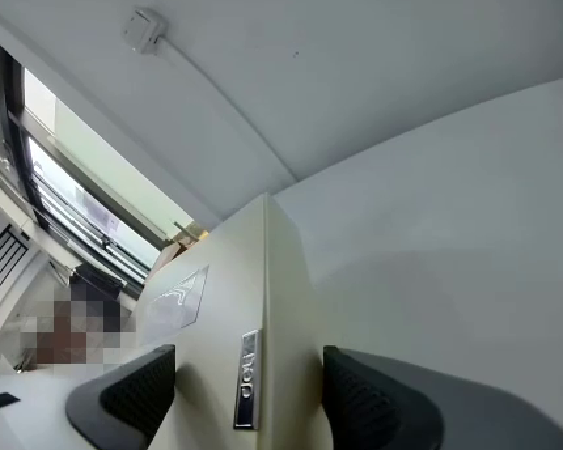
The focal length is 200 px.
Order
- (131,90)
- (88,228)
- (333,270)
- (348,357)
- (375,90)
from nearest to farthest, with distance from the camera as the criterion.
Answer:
1. (348,357)
2. (333,270)
3. (375,90)
4. (131,90)
5. (88,228)

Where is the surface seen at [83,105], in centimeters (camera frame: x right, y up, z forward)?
(-57.0, 39.6, 37.6)

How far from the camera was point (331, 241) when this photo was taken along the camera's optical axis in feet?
0.817

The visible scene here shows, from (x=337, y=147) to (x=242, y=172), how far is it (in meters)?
0.236

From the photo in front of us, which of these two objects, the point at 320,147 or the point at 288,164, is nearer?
the point at 320,147

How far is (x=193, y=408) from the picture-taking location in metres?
0.074

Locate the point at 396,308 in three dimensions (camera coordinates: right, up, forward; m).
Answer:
(0.095, -0.064, 0.145)

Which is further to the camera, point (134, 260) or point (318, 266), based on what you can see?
point (134, 260)

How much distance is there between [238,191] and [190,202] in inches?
6.82

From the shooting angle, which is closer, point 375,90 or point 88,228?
point 375,90

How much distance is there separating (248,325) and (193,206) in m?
0.578

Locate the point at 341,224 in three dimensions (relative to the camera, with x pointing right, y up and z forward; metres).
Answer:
(0.078, 0.002, 0.260)

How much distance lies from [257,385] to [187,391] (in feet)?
0.164

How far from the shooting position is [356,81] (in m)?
0.325

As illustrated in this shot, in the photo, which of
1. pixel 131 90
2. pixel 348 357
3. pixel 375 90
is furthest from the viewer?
pixel 131 90

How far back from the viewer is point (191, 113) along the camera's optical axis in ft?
1.363

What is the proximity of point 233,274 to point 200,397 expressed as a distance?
77 mm

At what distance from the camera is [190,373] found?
0.287 feet

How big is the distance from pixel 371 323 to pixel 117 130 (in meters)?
0.718

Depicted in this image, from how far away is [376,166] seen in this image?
294 millimetres

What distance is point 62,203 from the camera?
1.280 m

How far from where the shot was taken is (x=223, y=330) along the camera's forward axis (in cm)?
9.9

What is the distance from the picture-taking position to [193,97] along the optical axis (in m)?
0.389
